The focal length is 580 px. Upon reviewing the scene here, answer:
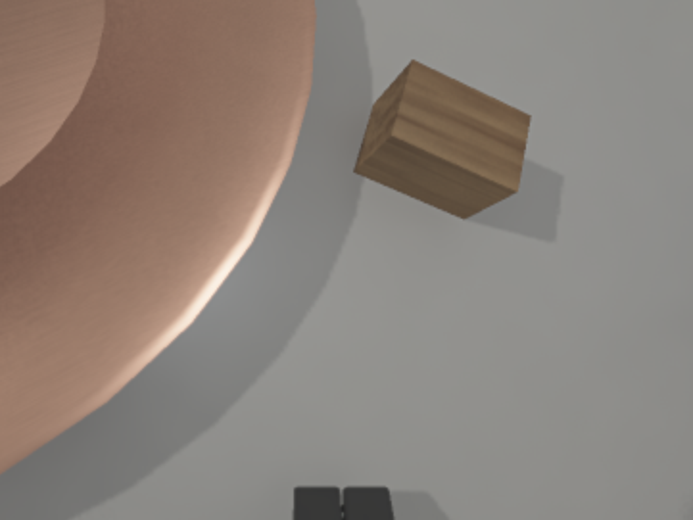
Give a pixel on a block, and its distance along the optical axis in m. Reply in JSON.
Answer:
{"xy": [444, 142], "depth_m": 0.145}

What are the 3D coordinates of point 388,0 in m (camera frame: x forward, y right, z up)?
(0.181, 0.013, 0.083)

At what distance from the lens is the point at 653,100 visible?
214 millimetres

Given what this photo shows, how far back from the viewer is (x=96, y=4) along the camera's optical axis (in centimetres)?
14.1

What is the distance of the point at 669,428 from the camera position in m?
0.18

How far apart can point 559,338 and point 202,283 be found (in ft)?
0.35

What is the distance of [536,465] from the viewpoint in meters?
0.16

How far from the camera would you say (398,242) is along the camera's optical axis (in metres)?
0.16

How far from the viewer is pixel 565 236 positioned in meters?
0.18

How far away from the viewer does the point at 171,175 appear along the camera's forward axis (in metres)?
0.13

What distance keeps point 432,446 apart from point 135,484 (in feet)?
0.24

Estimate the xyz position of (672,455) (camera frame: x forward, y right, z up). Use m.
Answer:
(0.180, 0.092, -0.055)

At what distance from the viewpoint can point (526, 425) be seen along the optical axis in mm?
165
